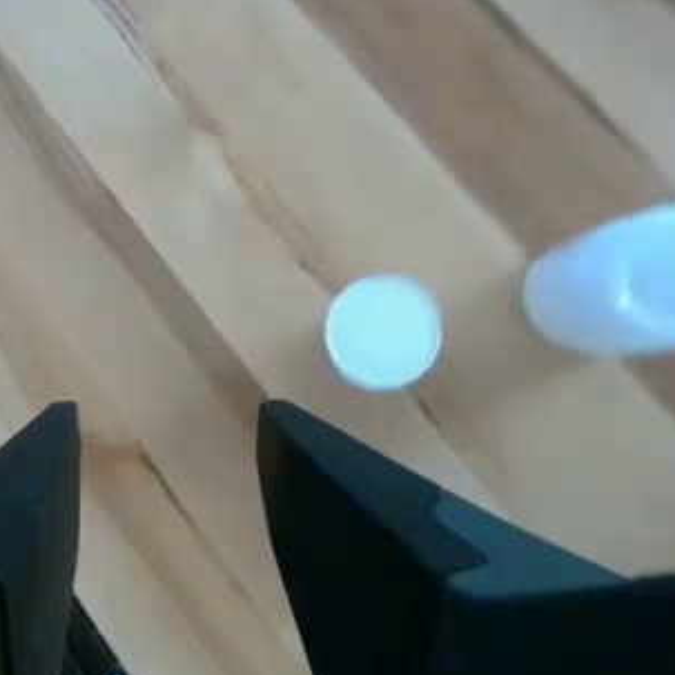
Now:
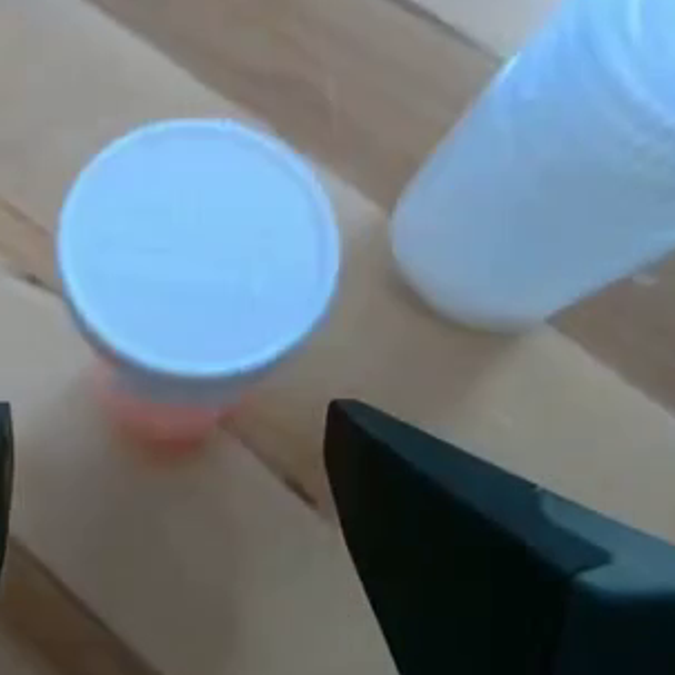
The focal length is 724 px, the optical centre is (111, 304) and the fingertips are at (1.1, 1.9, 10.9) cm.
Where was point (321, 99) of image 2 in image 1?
[509, 175]
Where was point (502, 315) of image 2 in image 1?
[582, 344]
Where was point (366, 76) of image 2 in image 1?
[549, 165]
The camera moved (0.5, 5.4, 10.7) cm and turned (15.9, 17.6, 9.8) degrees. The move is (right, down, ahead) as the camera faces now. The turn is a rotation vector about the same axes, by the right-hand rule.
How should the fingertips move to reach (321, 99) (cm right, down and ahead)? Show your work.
In image 1: (509, 175)
Lens distortion: small
Without the rotation = (509, 175) rotated by (-15.9, -17.6, -9.8) degrees = (242, 341)
Disparity in y = 341 − 99 = 242 px
Pixels from centre = 341 − 304 = 37 px
Depth = (focal length × move down − pixels from centre × move ahead) ÷ disparity = (724 × 5.4 − 37 × 10.7) ÷ 242 = (3909.6 − 395.9) ÷ 242 = 3513.7 ÷ 242 = 14.5 cm
Right of the camera = (x − centre x) × depth ÷ focal length = (321 − 111) × 14.5 ÷ 724 = 4.2 cm
Down from the camera = (y − centre y) × depth ÷ focal length = (99 − 304) × 14.5 ÷ 724 = -4.1 cm
Offset = (right, down, depth) − fingertips = (4.2, -4.1, 14.5) − (1.1, 1.9, 10.9) = (3.1, -6.0, 3.6) cm
Between the fingers? no
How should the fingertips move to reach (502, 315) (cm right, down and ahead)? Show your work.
In image 1: (582, 344)
Lens distortion: small
Without the rotation = (582, 344) rotated by (-15.9, -17.6, -9.8) degrees = (338, 478)
Disparity in x = 338 − 502 = -164 px
Pixels from centre = 338 − 111 = 227 px
Depth = (focal length × move right − pixels from centre × move ahead) ÷ disparity = (724 × 0.5 − 227 × 10.7) ÷ (-164) = (362 − 2428.9) ÷ (-164) = -2066.9 ÷ (-164) = 12.6 cm
Right of the camera = (x − centre x) × depth ÷ focal length = (502 − 111) × 12.6 ÷ 724 = 6.8 cm
Down from the camera = (y − centre y) × depth ÷ focal length = (315 − 304) × 12.6 ÷ 724 = 0.2 cm
Offset = (right, down, depth) − fingertips = (6.8, 0.2, 12.6) − (1.1, 1.9, 10.9) = (5.7, -1.7, 1.7) cm
Between the fingers? no
